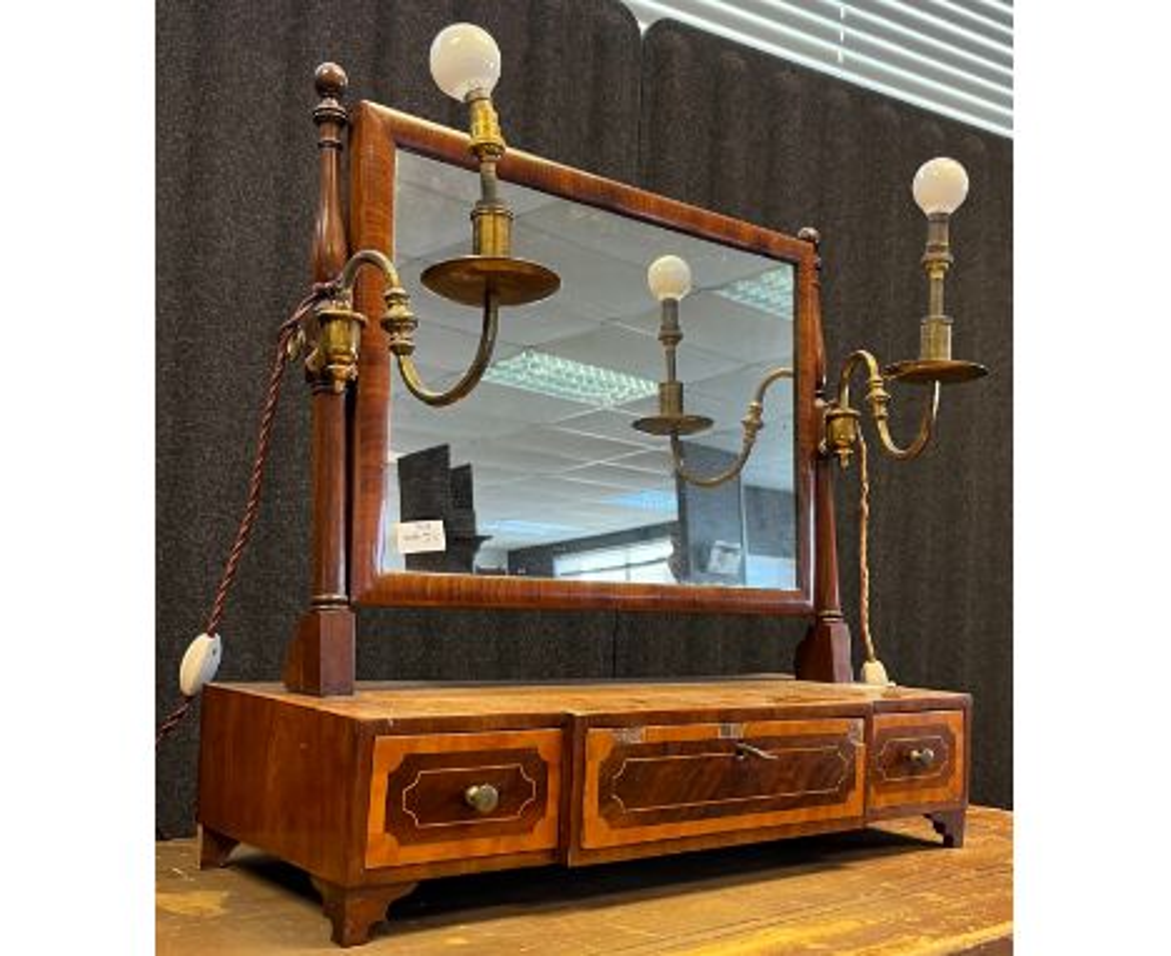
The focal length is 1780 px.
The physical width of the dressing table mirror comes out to 0.558 m.
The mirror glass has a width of 0.393 m.
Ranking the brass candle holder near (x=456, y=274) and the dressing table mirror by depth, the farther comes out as the dressing table mirror.
